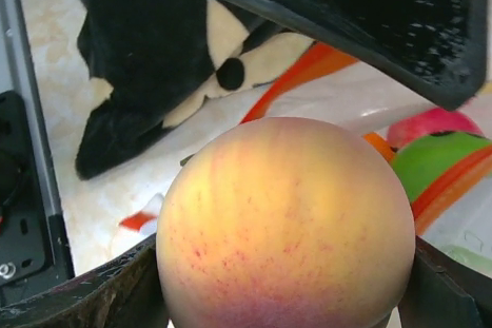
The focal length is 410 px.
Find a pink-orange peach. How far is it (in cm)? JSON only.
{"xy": [287, 229], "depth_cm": 9.2}
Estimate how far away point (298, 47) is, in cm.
39.1
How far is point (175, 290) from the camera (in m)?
0.101
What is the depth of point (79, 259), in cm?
37.3
